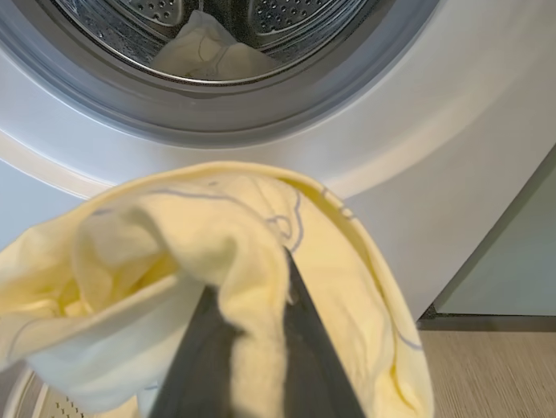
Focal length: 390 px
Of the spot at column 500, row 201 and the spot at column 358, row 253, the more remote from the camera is the spot at column 500, row 201.
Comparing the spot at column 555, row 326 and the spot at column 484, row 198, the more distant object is the spot at column 555, row 326.
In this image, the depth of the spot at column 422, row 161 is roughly 13.1 inches.
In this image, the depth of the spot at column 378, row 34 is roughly 10.6 inches.
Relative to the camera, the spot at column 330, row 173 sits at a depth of 14.0 inches.
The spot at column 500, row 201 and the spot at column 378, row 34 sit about 8.1 inches from each other.
